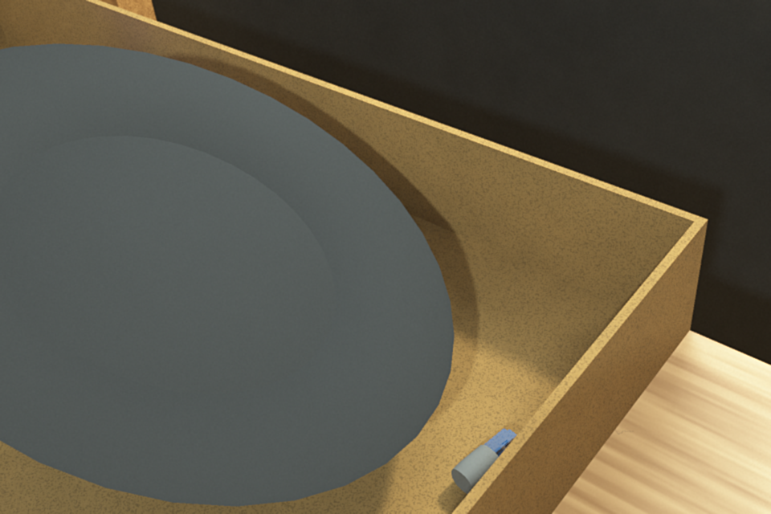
1. From the camera's point of view, is the plug at (480, 460) more than 190 mm away? Format: JSON
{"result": true}
2. Depth reading at the plate at (201, 286)? I need it in mm. Format: JSON
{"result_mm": 443}
3. camera to pixel (105, 55) distance pls
I need it in mm. Format: JSON
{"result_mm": 512}
4. What is the distance between the camera and pixel (397, 236)? I need it in mm. Format: JSON
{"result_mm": 514}
5. how much further is pixel (703, 50) than pixel (50, 260) from the cam
I need it in mm. Format: JSON
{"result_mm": 394}
